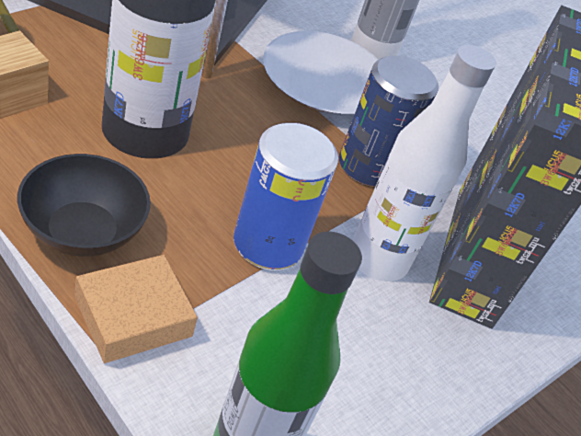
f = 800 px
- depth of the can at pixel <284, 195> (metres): 0.644
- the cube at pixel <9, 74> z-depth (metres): 0.735
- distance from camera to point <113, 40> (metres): 0.703
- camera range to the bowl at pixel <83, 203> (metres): 0.710
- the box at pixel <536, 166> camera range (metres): 0.606
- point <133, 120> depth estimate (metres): 0.741
